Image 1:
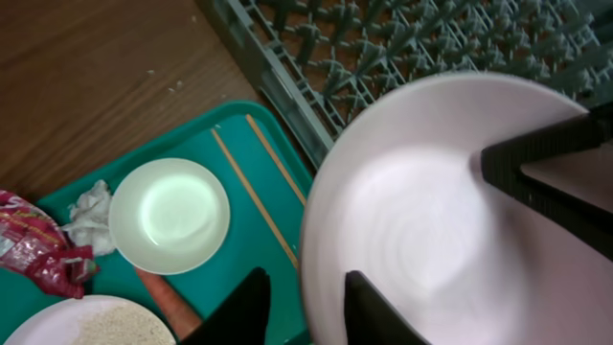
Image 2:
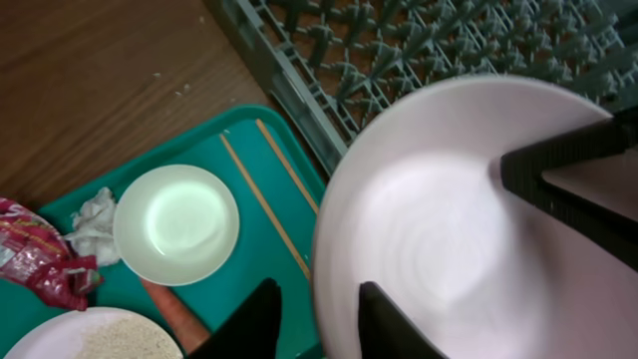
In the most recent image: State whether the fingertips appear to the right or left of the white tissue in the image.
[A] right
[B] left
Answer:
A
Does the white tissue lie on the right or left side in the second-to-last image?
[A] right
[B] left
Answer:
B
